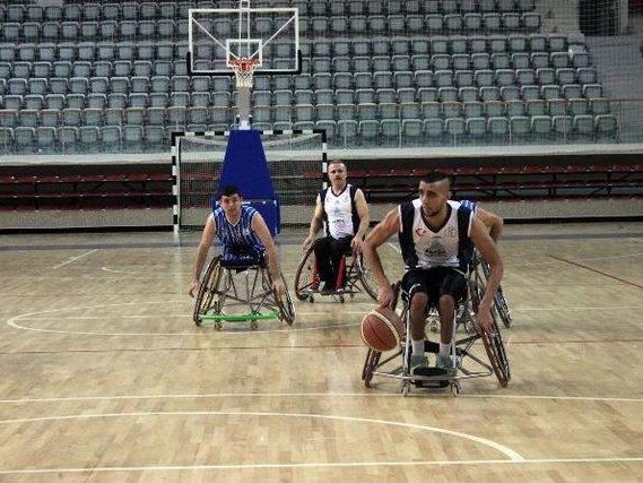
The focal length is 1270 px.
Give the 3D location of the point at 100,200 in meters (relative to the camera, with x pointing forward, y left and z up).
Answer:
(25.47, 4.46, 0.82)

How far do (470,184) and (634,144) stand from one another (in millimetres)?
3387

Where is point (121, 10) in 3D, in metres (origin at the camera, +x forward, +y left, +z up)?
(26.10, 4.12, 4.75)

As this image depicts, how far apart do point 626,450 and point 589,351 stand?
3406 millimetres

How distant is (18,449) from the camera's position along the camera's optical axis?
651cm

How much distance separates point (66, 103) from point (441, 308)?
17.3 meters

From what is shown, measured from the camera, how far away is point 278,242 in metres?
21.7

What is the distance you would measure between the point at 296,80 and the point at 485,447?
60.8ft

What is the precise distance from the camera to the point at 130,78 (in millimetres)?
24505

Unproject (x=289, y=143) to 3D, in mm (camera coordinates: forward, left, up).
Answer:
(21845, 546, 1696)

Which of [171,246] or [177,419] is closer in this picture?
[177,419]

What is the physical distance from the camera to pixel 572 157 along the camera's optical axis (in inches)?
990

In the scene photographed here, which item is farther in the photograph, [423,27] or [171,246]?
[423,27]

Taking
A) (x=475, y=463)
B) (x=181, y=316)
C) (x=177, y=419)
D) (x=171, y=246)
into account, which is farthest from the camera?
(x=171, y=246)

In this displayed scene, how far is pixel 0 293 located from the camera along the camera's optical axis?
47.8 feet

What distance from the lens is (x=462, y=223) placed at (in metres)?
7.96

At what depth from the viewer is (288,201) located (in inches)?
866

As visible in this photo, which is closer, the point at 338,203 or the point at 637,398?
the point at 637,398

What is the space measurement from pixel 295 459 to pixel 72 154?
1788 cm

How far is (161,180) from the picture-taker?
24520 millimetres

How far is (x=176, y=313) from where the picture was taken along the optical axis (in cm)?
1238

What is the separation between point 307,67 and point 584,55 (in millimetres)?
5584

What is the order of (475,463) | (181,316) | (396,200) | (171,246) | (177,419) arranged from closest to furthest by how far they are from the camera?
(475,463) → (177,419) → (181,316) → (171,246) → (396,200)
